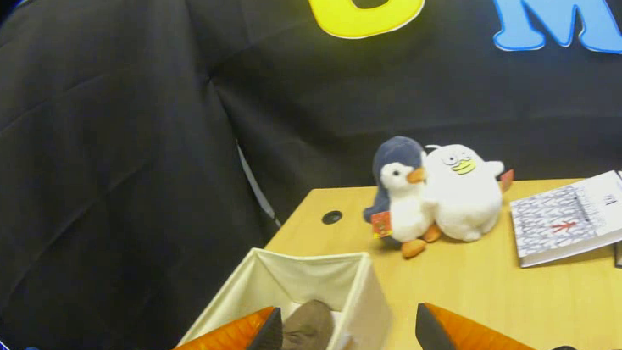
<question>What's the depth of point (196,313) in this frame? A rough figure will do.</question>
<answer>Depth: 848 mm.</answer>
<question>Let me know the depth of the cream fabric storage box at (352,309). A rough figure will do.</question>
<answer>Around 249 mm.</answer>
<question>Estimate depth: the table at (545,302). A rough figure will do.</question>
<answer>It's 260 mm away.</answer>
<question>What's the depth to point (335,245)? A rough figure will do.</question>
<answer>Its depth is about 622 mm.</answer>
